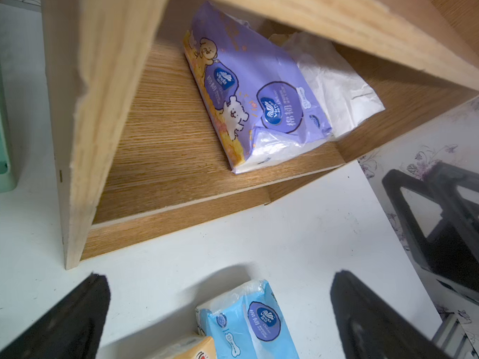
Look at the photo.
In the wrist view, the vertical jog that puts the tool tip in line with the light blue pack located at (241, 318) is 21 cm down.
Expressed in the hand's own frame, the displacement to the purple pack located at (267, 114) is 4 cm to the right, 2 cm up and 12 cm forward.
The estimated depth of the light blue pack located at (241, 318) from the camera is 29 cm.
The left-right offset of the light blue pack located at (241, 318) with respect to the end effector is 2 cm to the right.
